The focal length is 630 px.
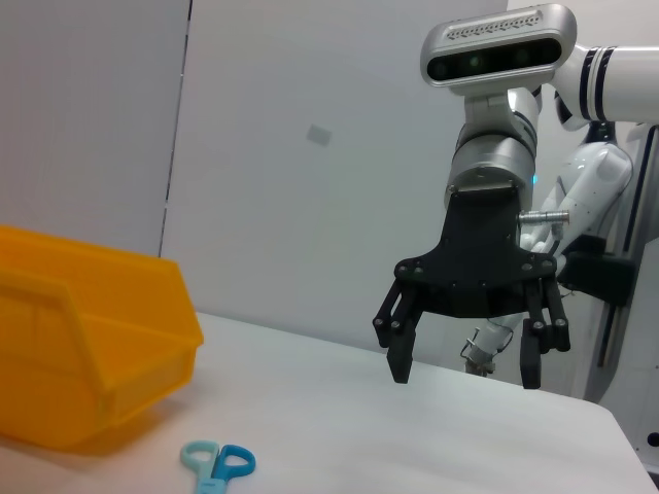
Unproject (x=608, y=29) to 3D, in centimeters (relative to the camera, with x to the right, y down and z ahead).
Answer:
(96.1, -74.4, 213.2)

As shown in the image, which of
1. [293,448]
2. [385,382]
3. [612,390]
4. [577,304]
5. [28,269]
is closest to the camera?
[293,448]

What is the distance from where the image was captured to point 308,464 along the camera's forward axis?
0.47m

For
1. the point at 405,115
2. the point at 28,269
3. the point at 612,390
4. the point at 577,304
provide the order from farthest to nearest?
the point at 577,304
the point at 612,390
the point at 405,115
the point at 28,269

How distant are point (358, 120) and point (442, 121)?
10.4 centimetres

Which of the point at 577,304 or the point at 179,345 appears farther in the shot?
the point at 577,304

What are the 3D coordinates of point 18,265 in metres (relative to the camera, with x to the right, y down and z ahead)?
(-0.267, 0.013, 0.554)

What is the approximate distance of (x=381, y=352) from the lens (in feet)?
2.69

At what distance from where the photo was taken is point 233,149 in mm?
832

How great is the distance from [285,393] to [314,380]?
0.06 m

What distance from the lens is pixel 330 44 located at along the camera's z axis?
2.616ft

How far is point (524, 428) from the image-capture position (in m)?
0.62

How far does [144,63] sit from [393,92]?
0.31m

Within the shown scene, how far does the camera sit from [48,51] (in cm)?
79.2

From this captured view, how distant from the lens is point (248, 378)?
0.63 meters

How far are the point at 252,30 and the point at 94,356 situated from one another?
21.54 inches

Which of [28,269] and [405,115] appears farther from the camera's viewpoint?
[405,115]

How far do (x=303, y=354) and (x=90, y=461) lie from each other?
13.56 inches

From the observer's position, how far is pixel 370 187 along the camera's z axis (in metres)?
0.80

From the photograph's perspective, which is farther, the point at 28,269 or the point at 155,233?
the point at 155,233

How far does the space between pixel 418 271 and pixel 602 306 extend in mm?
1730

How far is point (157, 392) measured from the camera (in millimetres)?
471

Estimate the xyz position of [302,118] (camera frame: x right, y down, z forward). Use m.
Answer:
(-0.027, -0.170, 0.812)
